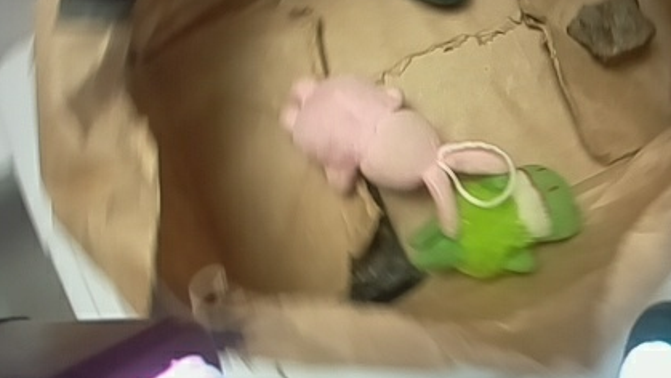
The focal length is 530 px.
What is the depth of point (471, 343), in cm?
13.8
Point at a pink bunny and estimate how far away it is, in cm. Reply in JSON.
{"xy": [346, 122], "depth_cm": 22.8}
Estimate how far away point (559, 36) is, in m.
0.26
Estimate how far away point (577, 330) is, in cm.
14.9
